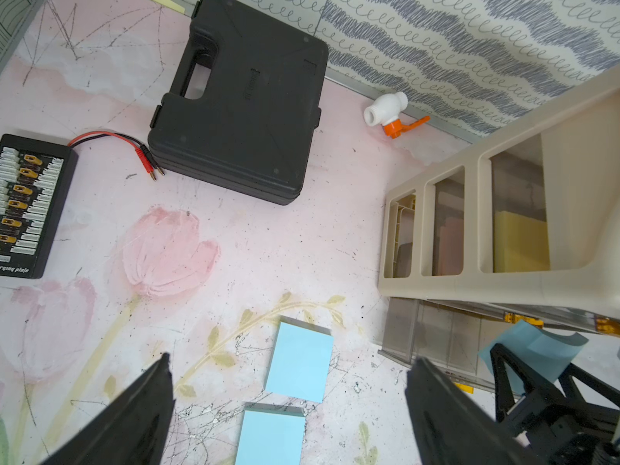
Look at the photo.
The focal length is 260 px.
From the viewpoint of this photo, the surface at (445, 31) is 39 cm away.
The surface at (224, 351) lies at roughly 32 cm from the camera.
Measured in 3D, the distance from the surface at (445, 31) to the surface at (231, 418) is 56 cm.
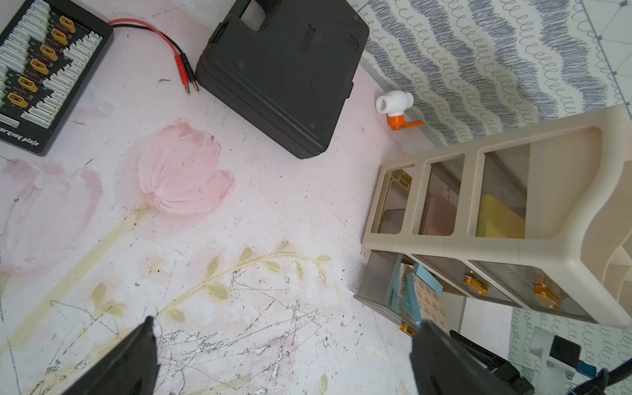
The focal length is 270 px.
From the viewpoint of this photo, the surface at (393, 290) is 42 cm away.
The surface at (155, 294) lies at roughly 28 cm from the camera.
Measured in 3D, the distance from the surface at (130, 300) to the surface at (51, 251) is 8 cm.
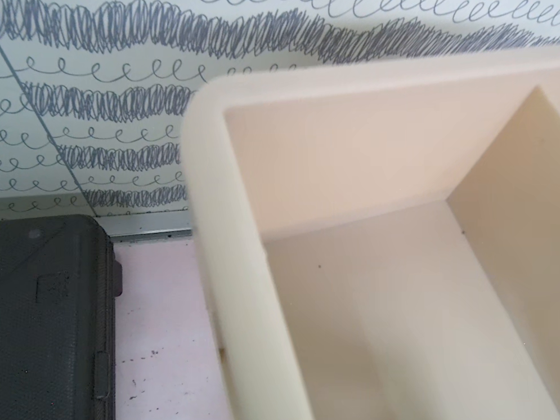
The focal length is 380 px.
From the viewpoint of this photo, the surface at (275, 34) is 26 cm away.
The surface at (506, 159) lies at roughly 13 cm from the camera.
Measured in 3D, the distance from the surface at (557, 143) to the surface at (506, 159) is 2 cm.
